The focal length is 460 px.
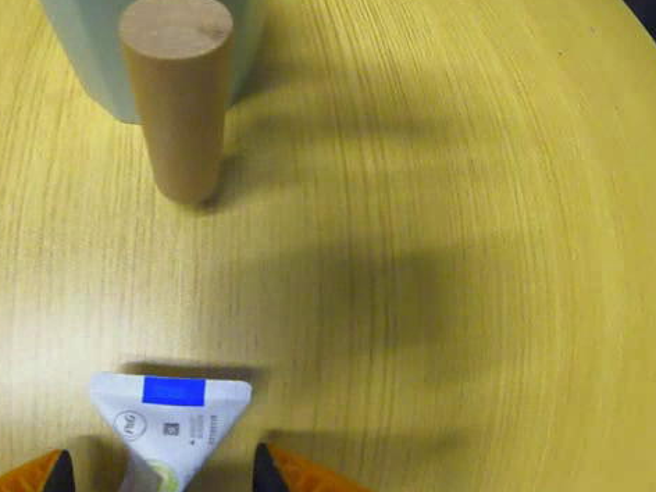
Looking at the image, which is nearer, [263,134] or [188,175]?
[188,175]

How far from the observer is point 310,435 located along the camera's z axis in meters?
0.16

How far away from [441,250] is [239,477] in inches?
5.32

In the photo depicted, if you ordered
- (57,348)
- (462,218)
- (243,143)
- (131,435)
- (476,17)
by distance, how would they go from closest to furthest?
(131,435), (57,348), (243,143), (462,218), (476,17)

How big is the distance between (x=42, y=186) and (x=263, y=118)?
0.328 feet

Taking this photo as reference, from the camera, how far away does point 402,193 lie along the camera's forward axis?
0.20 metres

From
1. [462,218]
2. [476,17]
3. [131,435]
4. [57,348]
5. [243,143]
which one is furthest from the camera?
[476,17]

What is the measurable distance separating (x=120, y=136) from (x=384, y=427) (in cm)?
17.6

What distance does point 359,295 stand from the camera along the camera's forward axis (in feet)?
0.59

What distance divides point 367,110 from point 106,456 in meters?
0.20

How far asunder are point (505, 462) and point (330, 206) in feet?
0.54

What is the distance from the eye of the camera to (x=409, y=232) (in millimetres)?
194

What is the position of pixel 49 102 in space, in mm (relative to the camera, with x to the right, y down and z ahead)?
(-117, -77, 162)

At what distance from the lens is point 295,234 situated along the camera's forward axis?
179 millimetres

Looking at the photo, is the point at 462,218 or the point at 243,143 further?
the point at 462,218

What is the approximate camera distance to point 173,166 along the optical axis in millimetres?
123

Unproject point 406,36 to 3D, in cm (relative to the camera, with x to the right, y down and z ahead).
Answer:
(5.5, -12.9, 22.6)

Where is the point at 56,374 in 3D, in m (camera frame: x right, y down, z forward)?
(-0.100, 0.056, 0.140)

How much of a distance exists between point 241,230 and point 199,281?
2.8cm

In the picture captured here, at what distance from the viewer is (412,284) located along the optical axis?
0.619 feet

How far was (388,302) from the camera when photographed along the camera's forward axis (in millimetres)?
184

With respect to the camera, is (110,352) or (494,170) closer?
(110,352)

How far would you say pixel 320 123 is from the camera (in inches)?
7.64
